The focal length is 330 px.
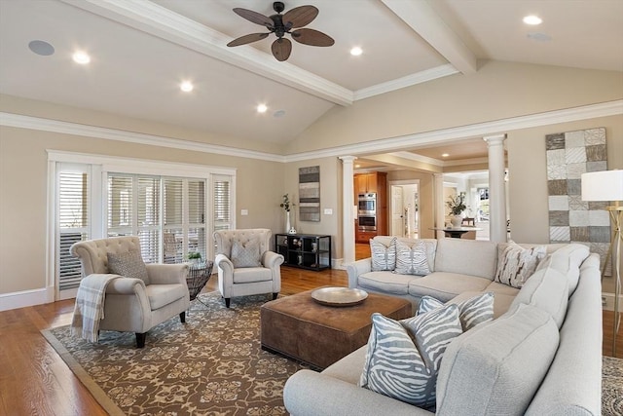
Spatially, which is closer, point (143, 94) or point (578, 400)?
point (578, 400)

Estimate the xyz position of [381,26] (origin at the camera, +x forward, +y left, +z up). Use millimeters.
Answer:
(3799, -805, 2094)

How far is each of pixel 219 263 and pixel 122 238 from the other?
1.13 metres

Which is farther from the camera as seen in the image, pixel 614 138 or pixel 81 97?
pixel 81 97

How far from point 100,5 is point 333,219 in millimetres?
4923

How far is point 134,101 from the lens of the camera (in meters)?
4.96

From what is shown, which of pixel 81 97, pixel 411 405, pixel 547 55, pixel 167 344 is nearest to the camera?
pixel 411 405

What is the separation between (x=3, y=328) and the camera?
3.55 m

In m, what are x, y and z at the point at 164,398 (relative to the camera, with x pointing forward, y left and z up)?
(2.25, 1.00, -1.30)

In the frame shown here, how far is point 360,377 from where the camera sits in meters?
1.36

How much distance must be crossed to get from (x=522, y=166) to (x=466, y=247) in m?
1.62

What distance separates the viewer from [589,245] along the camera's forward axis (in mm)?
3979

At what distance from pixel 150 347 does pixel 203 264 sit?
1209 mm

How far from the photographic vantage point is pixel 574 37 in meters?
3.16

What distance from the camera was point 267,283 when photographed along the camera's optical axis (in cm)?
434

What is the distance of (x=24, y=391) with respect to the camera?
92.7 inches

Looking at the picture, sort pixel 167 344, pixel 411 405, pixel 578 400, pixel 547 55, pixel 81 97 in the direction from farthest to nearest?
pixel 81 97, pixel 547 55, pixel 167 344, pixel 411 405, pixel 578 400

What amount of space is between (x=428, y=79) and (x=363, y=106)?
1263mm

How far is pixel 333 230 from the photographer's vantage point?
6.77 meters

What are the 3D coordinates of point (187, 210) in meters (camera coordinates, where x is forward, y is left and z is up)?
(6.06, 2.29, -0.05)

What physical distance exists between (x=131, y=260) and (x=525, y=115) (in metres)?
5.18

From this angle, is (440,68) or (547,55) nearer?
(547,55)

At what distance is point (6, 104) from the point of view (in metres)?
4.22
